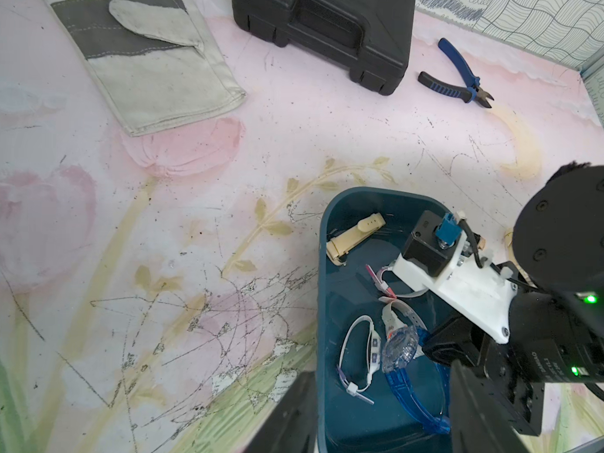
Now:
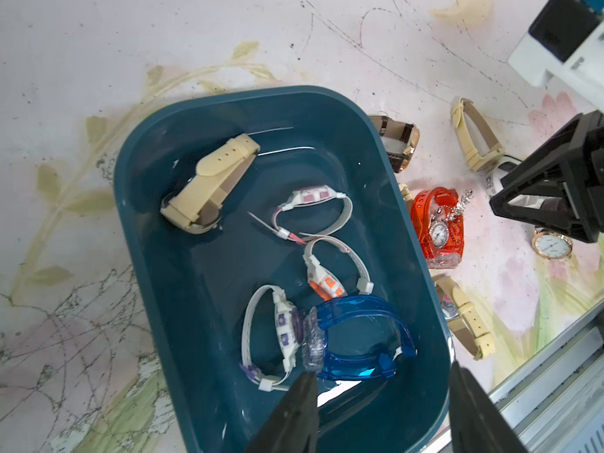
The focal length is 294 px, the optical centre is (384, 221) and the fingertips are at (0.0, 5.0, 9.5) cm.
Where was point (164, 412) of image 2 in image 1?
[281, 386]
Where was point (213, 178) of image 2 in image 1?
[361, 233]
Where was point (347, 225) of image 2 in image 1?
[419, 296]
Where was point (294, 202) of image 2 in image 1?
[397, 266]
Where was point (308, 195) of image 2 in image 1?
[407, 264]
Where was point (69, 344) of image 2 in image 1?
[242, 314]
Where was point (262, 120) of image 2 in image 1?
[388, 207]
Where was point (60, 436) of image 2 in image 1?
[219, 376]
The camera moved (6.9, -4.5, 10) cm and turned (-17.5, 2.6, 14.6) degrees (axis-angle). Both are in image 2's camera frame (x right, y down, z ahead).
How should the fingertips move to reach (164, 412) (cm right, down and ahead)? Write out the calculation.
In image 1: (281, 386)
Lens distortion: small
Without the rotation = (281, 386) rotated by (17.5, -2.6, -14.6) degrees = (309, 304)
Shift in x = 309 - 164 = 145 px
Pixels from centre = 309 - 384 = -75 px
Depth = (focal length * move right - pixels from centre * move ahead) / shift = (294 * 6.9 - (-75) * 10) / 145 = (2028.6 - (-750)) / 145 = 2778.6 / 145 = 19.2 cm
Right of the camera ~ -14.4 cm
Down from the camera ~ 11.8 cm
Offset = (right, down, depth) - fingertips = (-14.4, 11.8, 19.2) - (0.0, 5.0, 9.5) = (-14.4, 6.8, 9.7) cm
Between the fingers? no
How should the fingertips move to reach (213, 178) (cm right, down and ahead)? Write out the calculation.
In image 1: (361, 233)
Lens distortion: small
Without the rotation = (361, 233) rotated by (17.5, -2.6, -14.6) degrees = (339, 150)
Shift in x = 339 - 213 = 126 px
Pixels from centre = 339 - 384 = -45 px
Depth = (focal length * move right - pixels from centre * move ahead) / shift = (294 * 6.9 - (-45) * 10) / 126 = (2028.6 - (-450)) / 126 = 2478.6 / 126 = 19.7 cm
Right of the camera ~ -11.5 cm
Down from the camera ~ -2.7 cm
Offset = (right, down, depth) - fingertips = (-11.5, -2.7, 19.7) - (0.0, 5.0, 9.5) = (-11.5, -7.7, 10.2) cm
Between the fingers? no
